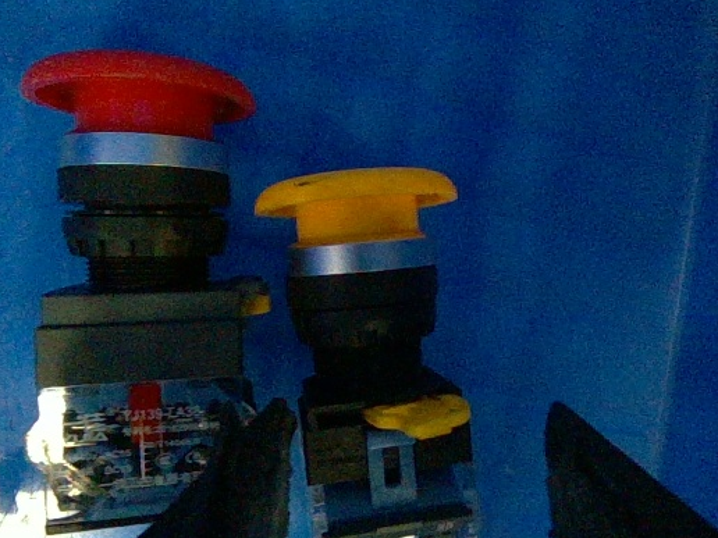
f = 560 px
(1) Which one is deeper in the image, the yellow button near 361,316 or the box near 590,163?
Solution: box
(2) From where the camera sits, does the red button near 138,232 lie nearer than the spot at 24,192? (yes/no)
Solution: Yes
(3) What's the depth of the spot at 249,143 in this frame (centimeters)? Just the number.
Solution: 13.4
